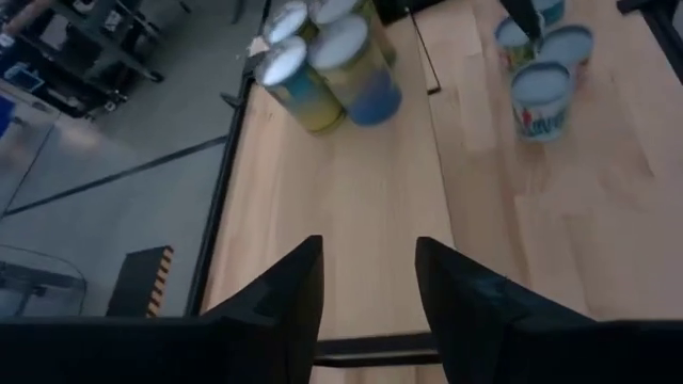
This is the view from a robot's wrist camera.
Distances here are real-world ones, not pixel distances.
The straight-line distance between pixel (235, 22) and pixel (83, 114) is 7 feet.
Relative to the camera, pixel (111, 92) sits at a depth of 12 feet.
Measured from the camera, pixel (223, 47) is 10 feet away.
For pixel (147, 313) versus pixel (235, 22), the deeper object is pixel (235, 22).
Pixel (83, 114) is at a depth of 13 feet.
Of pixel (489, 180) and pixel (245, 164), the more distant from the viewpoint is pixel (245, 164).
